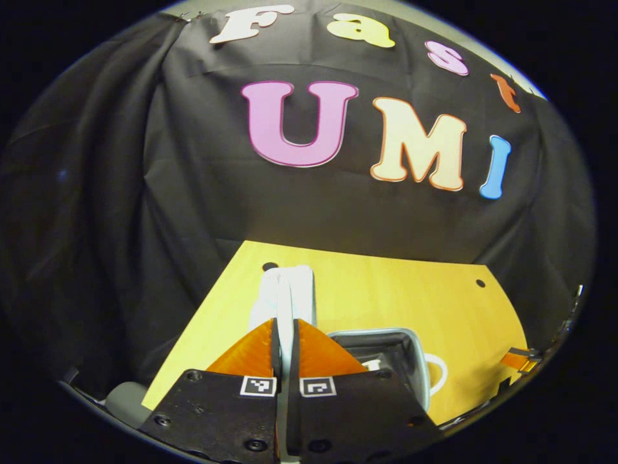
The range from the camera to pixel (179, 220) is 26 inches.
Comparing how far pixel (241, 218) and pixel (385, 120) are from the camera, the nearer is pixel (385, 120).
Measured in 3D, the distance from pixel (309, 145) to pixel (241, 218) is 14 inches.
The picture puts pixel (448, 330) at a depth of 17 inches.
